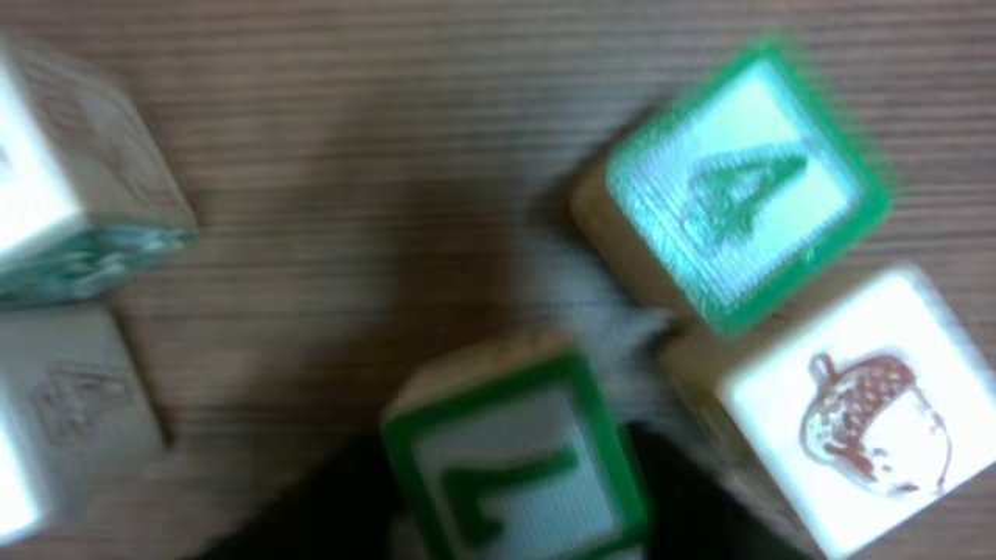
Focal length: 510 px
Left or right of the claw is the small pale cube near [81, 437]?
Left, I think.
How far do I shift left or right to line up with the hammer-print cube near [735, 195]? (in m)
0.032 m right, approximately.
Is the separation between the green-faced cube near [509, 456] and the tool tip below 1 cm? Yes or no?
No
